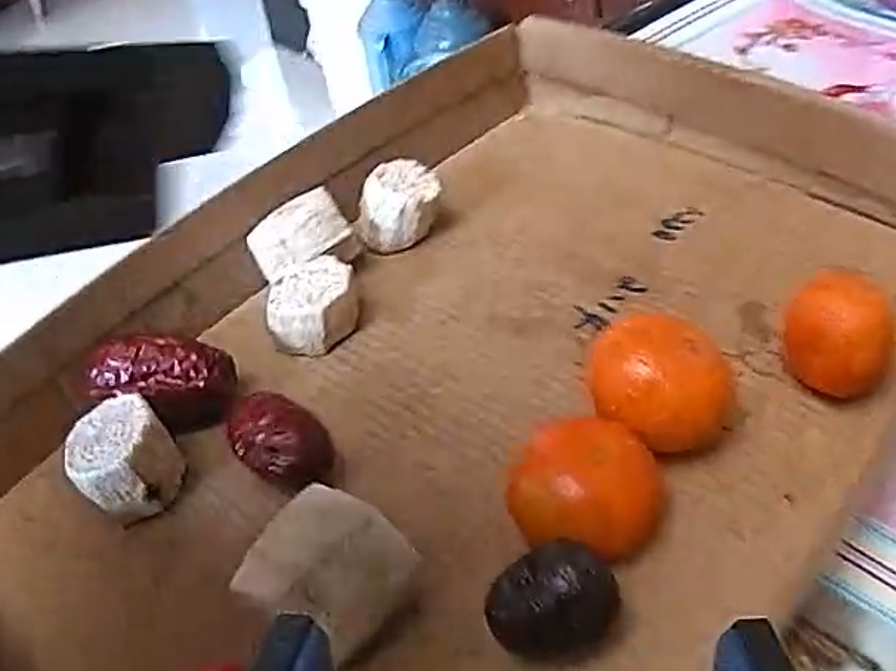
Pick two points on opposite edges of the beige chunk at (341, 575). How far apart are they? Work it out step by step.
Real size ~ 3.1 cm
Edges: (268, 527), (395, 611)
Size in the image = sqrt((395 - 268)**2 + (611 - 527)**2) = 152 px
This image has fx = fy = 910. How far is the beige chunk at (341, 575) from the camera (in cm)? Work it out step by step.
Depth = focal length * real size / size in the image = 910 * 3.1 / 152 = 18.6 cm
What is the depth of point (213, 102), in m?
0.133
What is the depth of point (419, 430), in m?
0.238
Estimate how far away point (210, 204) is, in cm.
27.1
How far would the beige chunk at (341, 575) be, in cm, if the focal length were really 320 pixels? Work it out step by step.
Depth = focal length * real size / size in the image = 320 * 3.1 / 152 = 6.5 cm
